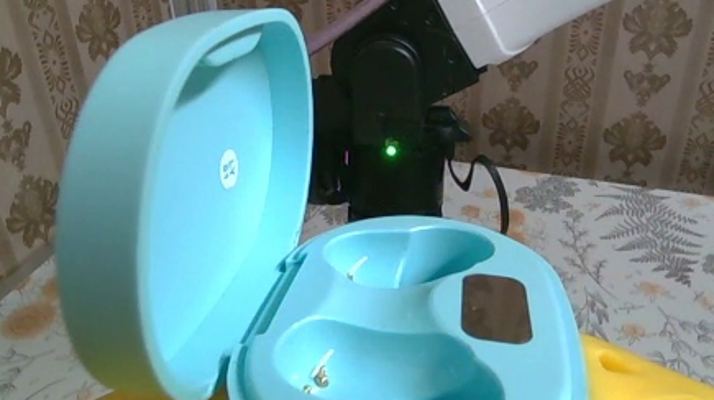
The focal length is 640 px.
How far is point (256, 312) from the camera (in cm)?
9.0
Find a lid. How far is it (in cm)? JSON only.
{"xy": [184, 222], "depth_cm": 8.5}
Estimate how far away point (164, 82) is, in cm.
6.4
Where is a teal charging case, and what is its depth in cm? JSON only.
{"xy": [422, 386], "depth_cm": 7.8}
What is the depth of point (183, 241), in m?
0.085
